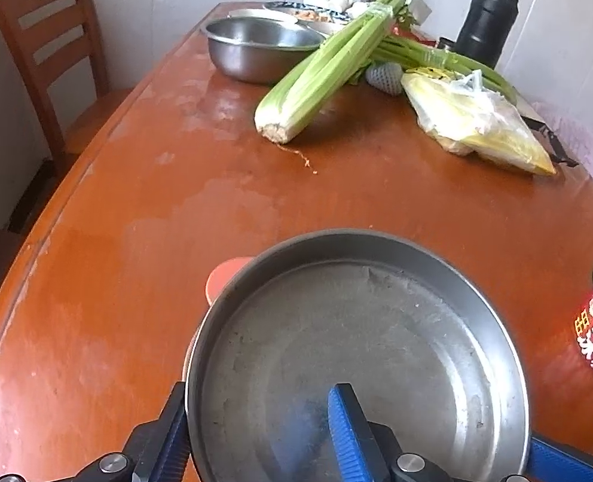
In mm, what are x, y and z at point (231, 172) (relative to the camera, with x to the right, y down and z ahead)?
(-55, -60, 310)

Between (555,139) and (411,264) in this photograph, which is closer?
(411,264)

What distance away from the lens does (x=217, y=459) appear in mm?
101

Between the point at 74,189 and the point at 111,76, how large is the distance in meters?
1.046

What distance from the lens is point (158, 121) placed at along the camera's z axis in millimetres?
353

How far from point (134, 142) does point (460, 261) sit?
314mm

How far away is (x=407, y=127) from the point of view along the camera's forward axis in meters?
0.451

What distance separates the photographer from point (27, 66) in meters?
0.628

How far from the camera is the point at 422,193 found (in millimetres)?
349

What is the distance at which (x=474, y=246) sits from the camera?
0.312m

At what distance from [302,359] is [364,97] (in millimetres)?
444

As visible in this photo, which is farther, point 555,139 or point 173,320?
point 555,139

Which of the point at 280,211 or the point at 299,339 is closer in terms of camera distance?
the point at 299,339

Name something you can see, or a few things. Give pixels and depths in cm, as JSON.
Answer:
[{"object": "steel plate", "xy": [400, 346], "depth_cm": 14.5}, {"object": "orange table", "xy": [83, 306], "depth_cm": 19.7}]

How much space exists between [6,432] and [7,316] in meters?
0.078

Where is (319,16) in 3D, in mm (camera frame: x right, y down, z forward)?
(57, -483, 683)

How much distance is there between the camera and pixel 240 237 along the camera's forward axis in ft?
0.850

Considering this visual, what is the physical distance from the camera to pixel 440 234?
0.311m
